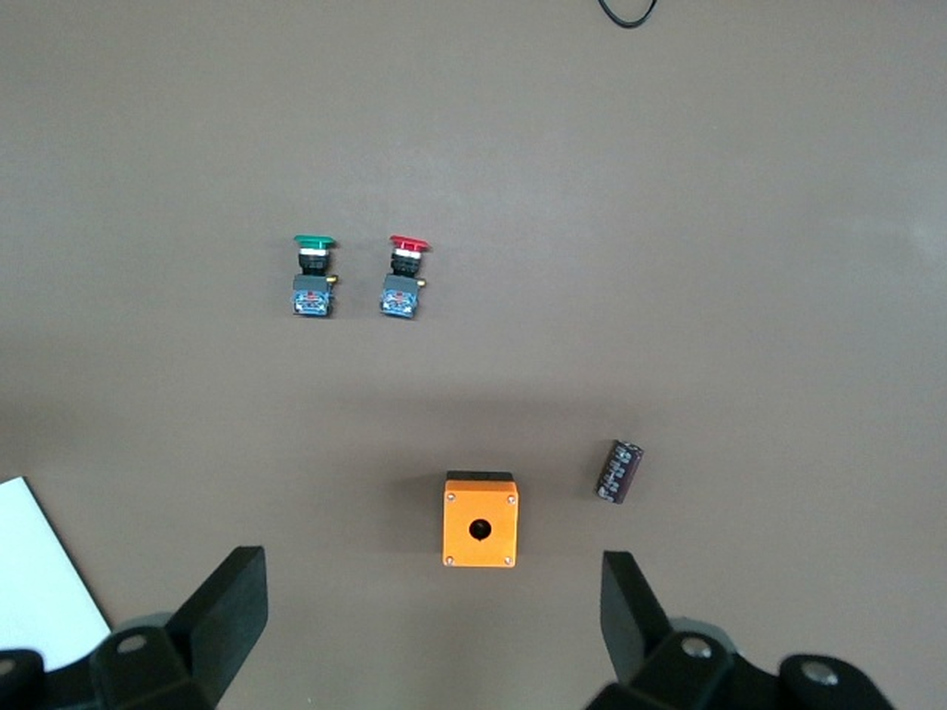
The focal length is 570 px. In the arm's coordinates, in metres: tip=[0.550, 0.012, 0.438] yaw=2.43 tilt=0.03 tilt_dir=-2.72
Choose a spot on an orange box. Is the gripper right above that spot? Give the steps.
Orange box: pixel (481, 502)
Spot straight below the gripper: (458, 375)
Offset right in the image ≈ 0.022 m
Offset up in the image ≈ -0.119 m
Image right, in the arm's axes = (cos(yaw), sin(yaw)) = (cos(2.43), sin(2.43)) = (-0.757, 0.653)
Image up, in the arm's axes = (-sin(yaw), cos(yaw)) = (-0.653, -0.757)
Move = offset right × image right + offset up × image up = 0.022 × (-0.757, 0.653) + (-0.119) × (-0.653, -0.757) = (0.061, 0.104) m
New position = tip + move = (0.550, 0.012) + (0.061, 0.104) = (0.611, 0.116) m
Distance to move = √(0.061² + 0.104²) = 0.121 m
Lined up (within 0.02 m)? 0.121 ≥ 0.02, so no
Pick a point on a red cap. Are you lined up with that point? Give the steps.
Red cap: pixel (406, 243)
Spot straight below the gripper: (458, 375)
Offset right in the image ≈ -0.050 m
Offset up in the image ≈ 0.135 m
Image right, in the arm's axes = (cos(yaw), sin(yaw)) = (cos(2.43), sin(2.43)) = (-0.757, 0.653)
Image up, in the arm's axes = (-sin(yaw), cos(yaw)) = (-0.653, -0.757)
Move = offset right × image right + offset up × image up = -0.050 × (-0.757, 0.653) + 0.135 × (-0.653, -0.757) = (-0.050, -0.135) m
New position = tip + move = (0.550, 0.012) + (-0.050, -0.135) = (0.500, -0.123) m
Distance to move = √((-0.050)² + (-0.135)²) = 0.144 m
Lined up (within 0.02 m)? 0.144 ≥ 0.02, so no
